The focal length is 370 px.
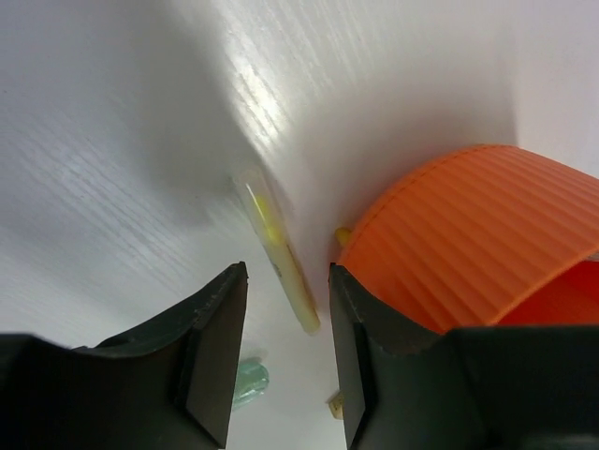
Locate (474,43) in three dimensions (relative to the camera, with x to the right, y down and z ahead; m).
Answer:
(0.080, -0.084, 0.169)

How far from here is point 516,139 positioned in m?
0.21

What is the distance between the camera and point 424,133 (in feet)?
0.61

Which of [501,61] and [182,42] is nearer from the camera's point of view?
[182,42]

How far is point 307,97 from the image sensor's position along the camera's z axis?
0.502 ft

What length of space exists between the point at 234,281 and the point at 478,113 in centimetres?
15.7

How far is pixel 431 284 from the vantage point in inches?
5.14

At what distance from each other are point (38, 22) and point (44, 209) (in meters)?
0.06

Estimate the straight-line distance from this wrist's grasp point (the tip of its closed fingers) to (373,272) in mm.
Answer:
37

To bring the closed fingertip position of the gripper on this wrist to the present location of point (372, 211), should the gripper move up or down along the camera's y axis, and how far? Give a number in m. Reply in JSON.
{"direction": "up", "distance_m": 0.025}

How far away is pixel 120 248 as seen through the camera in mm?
158

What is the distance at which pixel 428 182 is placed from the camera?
0.525 ft

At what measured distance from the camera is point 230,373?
11.3 centimetres

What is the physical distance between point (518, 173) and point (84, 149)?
0.16m

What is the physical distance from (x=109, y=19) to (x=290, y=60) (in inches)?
2.46

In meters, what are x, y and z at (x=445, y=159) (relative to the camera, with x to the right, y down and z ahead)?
(0.065, -0.030, 0.167)

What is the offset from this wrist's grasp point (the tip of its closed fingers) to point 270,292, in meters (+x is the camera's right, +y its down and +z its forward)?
(-0.011, 0.019, 0.057)

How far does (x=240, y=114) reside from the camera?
0.15 m

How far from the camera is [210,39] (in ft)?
0.42

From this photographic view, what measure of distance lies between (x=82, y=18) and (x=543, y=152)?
250mm

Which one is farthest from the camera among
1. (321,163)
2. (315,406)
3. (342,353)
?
(315,406)

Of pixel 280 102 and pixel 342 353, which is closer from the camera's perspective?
pixel 342 353

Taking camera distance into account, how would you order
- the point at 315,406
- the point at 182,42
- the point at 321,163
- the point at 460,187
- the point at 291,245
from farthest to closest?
the point at 315,406 > the point at 291,245 > the point at 321,163 > the point at 460,187 > the point at 182,42

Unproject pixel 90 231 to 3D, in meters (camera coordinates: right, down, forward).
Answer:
(-0.087, 0.002, 0.149)

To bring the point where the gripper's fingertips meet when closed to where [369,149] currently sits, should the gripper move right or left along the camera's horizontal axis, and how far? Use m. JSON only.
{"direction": "right", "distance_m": 0.039}

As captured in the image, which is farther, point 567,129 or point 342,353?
point 567,129

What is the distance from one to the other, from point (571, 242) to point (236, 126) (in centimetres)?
12.4
